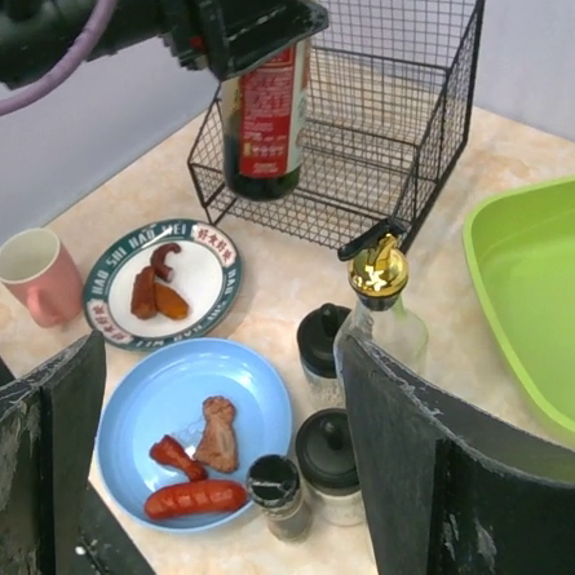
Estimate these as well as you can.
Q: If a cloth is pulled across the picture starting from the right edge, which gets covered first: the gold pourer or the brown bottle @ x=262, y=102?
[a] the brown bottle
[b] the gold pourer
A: [b]
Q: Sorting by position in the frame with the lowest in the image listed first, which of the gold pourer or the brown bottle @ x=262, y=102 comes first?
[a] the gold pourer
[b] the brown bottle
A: [a]
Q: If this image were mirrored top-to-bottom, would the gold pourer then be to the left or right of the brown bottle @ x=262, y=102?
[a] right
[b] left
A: [a]
